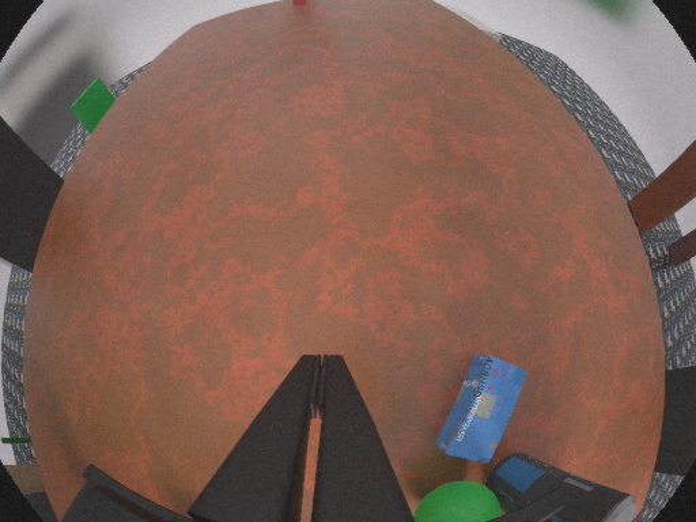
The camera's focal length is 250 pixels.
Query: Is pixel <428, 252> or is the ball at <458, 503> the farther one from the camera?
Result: pixel <428, 252>
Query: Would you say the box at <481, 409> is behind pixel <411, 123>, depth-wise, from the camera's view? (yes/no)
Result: no
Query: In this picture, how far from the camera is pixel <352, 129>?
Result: 26.7cm
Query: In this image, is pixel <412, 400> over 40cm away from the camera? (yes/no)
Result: no
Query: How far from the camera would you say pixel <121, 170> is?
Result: 27.1cm
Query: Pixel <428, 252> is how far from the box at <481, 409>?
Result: 13.8cm
